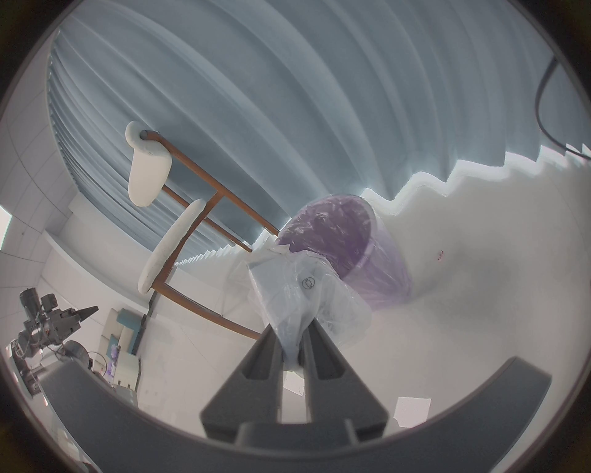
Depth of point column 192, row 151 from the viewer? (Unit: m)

0.538 m

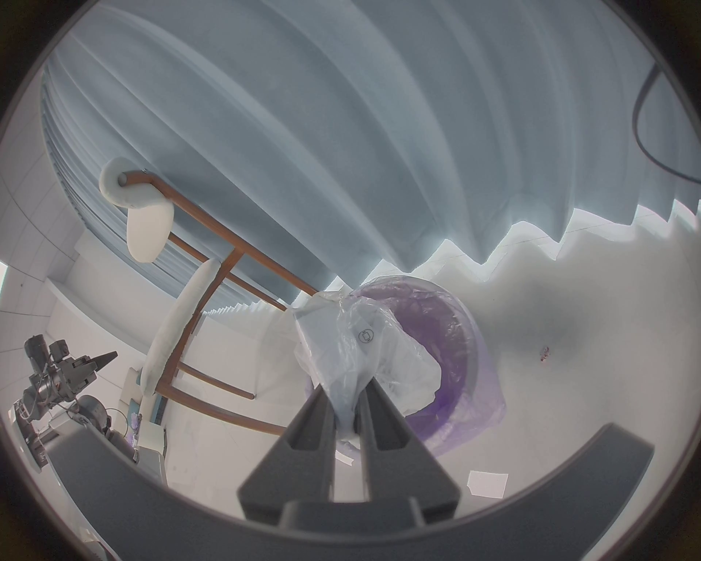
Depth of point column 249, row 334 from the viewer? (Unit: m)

1.029 m

